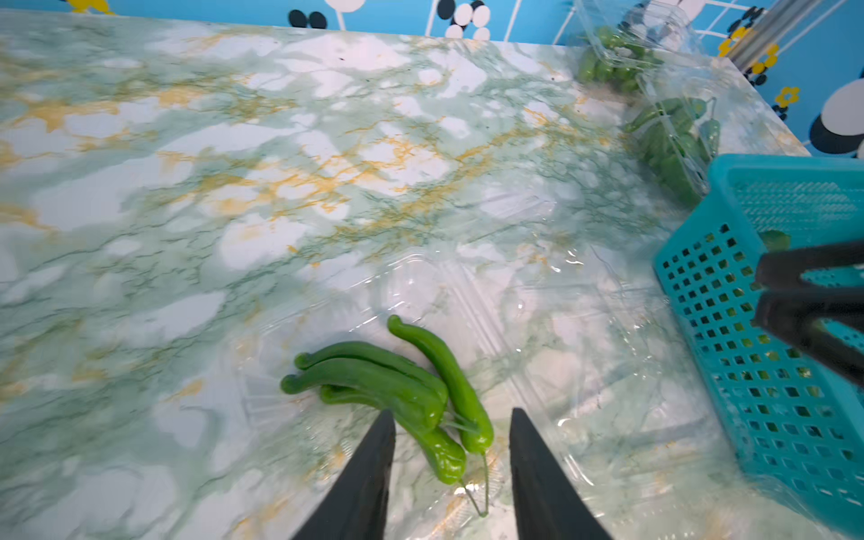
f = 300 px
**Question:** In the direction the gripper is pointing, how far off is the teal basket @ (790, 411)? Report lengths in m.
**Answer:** About 0.074 meters, forward only.

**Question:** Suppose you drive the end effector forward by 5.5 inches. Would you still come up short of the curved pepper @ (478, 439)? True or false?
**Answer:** false

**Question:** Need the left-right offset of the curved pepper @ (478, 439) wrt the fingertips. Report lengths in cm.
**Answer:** Roughly 2.0 centimeters to the right.

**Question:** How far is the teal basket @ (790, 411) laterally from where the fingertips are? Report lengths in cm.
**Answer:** 23.2 centimeters to the right or so.

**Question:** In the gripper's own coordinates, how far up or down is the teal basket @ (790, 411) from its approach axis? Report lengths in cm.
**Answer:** Shift 9.4 centimeters down.

